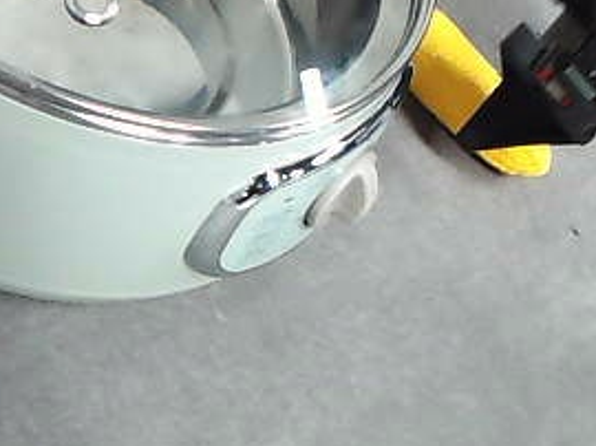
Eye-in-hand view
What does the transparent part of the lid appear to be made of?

It appears to be made of glass.

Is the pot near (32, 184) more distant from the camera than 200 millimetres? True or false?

True

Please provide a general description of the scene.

A pale green cooking appliance with a clear lid stands on a plain grey surface, partly outside the left and top of the view. A control dial is set in a shiny panel on its side. A yellow and black gripper is visible at the upper right.

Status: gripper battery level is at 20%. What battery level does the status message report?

The reported gripper battery level is 20%.

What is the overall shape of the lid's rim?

Rounded and curved.

